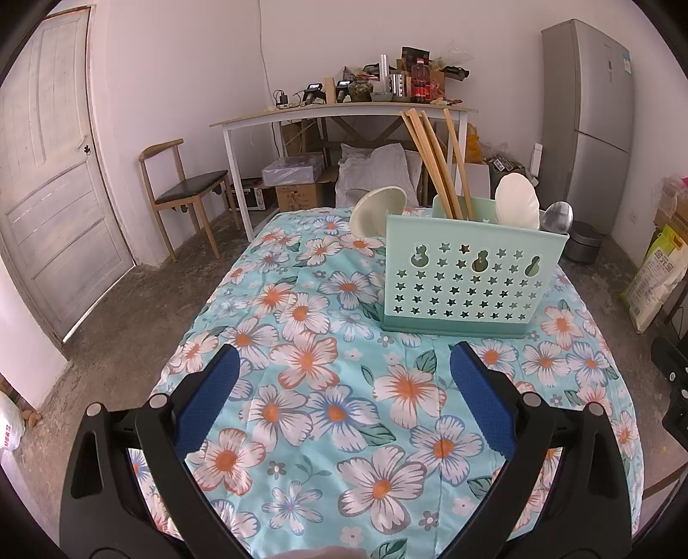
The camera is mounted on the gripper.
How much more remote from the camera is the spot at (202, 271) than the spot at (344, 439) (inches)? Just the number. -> 42.6
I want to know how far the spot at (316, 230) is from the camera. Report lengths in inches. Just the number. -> 18.0
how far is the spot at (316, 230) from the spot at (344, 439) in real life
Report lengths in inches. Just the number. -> 13.6
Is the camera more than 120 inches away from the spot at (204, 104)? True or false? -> false
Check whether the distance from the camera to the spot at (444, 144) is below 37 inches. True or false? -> false
